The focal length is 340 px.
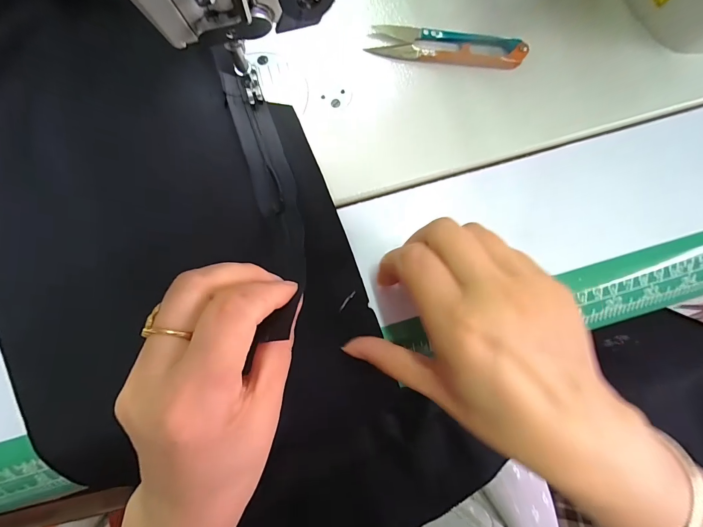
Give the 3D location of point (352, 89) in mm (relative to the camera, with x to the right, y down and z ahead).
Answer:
(1, -115, 226)

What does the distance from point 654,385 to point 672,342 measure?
2.61 inches

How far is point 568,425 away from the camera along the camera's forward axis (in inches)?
5.68

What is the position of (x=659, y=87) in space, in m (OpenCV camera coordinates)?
(0.204, -0.116, 0.226)

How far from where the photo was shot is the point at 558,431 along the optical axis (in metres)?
0.14

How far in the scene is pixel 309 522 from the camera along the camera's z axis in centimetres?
28.3

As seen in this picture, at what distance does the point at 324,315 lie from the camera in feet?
0.68

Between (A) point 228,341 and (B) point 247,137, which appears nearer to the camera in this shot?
(A) point 228,341

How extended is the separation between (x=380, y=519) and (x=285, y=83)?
1.140 feet

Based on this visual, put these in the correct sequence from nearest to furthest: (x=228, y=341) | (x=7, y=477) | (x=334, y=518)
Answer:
(x=228, y=341) < (x=7, y=477) < (x=334, y=518)

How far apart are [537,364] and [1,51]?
35.8cm

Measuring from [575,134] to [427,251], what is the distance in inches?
5.66

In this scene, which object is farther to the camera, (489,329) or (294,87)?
(294,87)

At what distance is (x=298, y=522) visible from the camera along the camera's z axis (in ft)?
0.93

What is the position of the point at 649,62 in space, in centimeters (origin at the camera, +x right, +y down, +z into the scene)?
(19.9, -13.4, 22.8)

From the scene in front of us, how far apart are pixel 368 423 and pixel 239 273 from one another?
0.23m

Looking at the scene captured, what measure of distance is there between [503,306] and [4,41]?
0.34m

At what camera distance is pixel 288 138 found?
0.22m

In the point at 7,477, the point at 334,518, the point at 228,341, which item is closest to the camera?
the point at 228,341

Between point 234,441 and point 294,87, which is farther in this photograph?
point 294,87

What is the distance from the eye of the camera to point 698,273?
0.705ft

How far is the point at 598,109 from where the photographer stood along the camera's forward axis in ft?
0.73

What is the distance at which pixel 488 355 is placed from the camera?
0.14m
